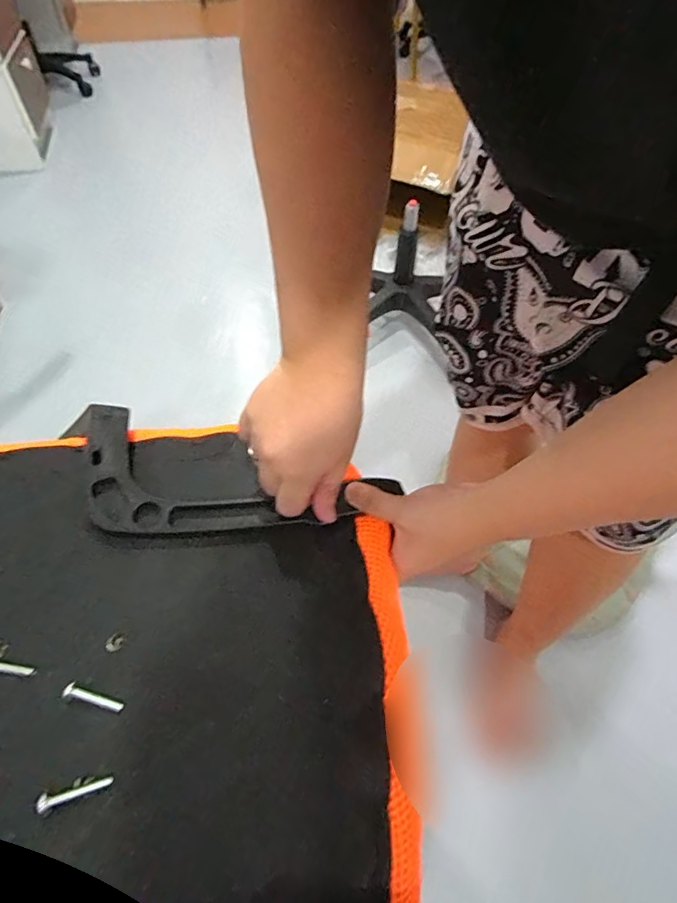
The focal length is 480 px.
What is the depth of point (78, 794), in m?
0.274
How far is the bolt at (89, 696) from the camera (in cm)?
30.7
